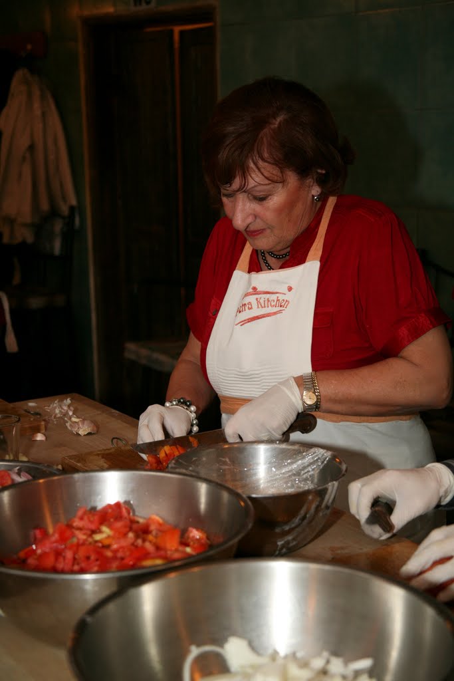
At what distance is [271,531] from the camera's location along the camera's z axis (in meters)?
1.33

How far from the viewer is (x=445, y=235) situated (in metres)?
3.55

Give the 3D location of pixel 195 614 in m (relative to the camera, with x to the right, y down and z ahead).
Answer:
(-0.04, 0.35, 1.08)

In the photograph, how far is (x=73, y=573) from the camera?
42.1 inches

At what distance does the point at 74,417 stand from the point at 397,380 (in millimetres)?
939

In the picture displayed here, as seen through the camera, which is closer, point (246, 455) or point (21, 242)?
point (246, 455)

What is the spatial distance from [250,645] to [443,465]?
64cm

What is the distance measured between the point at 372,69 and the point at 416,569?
2944mm

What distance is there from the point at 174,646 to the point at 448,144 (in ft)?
9.55

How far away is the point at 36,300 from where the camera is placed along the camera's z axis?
5613 mm

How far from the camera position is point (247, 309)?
218 centimetres

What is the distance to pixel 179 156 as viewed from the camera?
5215 millimetres

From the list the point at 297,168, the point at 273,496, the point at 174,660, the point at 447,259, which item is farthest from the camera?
the point at 447,259

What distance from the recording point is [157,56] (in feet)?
16.9

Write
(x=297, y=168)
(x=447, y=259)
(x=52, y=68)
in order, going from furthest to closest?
(x=52, y=68) → (x=447, y=259) → (x=297, y=168)

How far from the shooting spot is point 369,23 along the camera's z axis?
146 inches

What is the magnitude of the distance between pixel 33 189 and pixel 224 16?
1.88 meters

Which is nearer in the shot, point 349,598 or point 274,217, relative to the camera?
point 349,598

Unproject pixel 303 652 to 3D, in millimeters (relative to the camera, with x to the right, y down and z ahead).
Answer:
(100, 407, 1084)

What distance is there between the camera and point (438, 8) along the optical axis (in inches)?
135

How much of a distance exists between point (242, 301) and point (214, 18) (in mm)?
2810

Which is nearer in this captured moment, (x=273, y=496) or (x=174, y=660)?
(x=174, y=660)

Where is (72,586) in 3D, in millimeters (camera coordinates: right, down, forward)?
(-200, 317, 1069)
